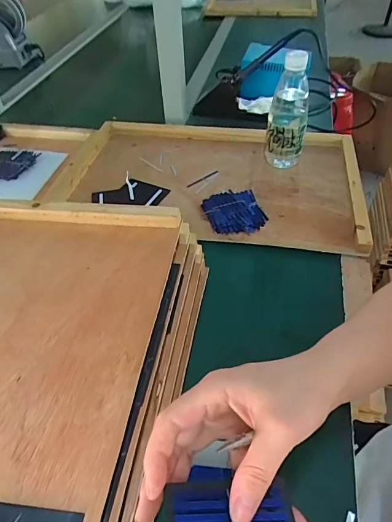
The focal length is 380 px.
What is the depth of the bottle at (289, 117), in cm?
63.3
